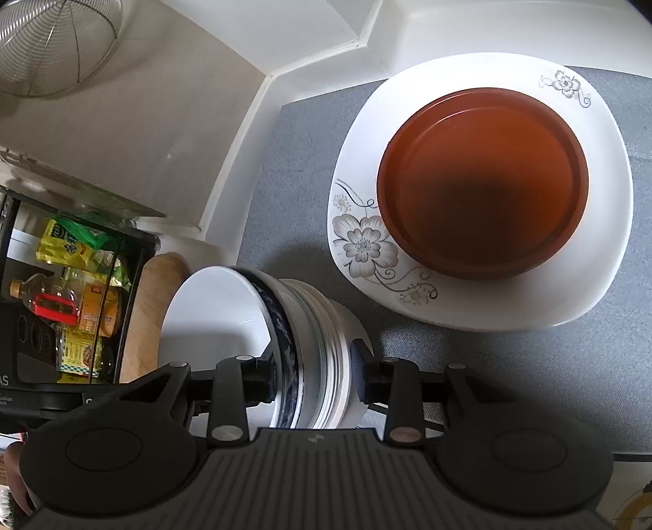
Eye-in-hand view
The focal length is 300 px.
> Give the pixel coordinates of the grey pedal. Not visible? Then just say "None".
None
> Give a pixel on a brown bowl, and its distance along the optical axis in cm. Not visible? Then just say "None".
column 482, row 183, 18 centimetres
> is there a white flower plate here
yep
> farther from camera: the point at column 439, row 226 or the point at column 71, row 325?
the point at column 71, row 325
